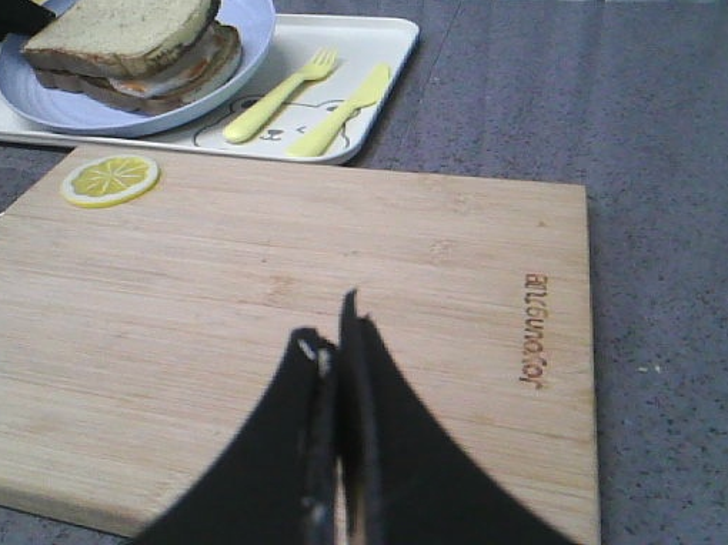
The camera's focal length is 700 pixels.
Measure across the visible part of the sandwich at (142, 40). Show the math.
True size ≈ 14.7 cm
Opposite edges: (52, 88), (220, 1)
Size in pixels = √((220 − 52)² + (88 − 1)²) = 189 px
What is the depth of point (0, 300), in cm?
35.0
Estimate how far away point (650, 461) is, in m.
0.268
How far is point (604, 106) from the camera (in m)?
0.514
